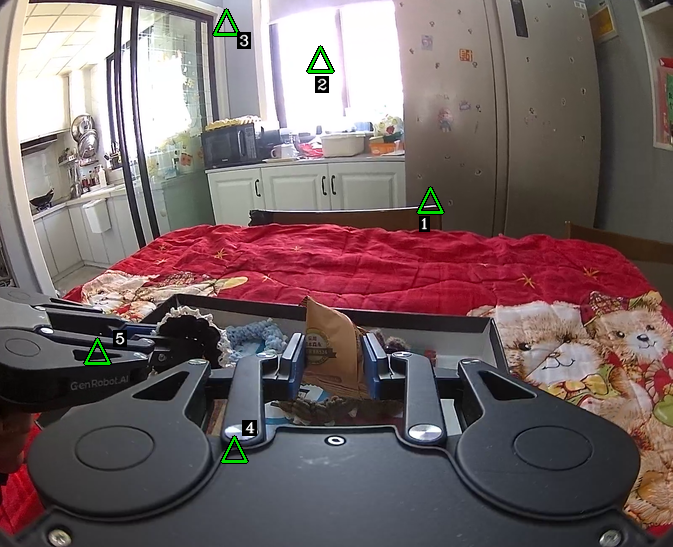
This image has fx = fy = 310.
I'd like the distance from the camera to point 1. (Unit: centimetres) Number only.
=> 128.6
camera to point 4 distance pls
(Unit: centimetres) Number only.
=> 5.1
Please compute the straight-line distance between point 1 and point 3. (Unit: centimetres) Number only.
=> 216.5
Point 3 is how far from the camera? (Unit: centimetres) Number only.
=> 184.0
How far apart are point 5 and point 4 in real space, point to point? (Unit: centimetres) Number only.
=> 11.1
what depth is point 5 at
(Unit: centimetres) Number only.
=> 11.2
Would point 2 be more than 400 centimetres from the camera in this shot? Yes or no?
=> no
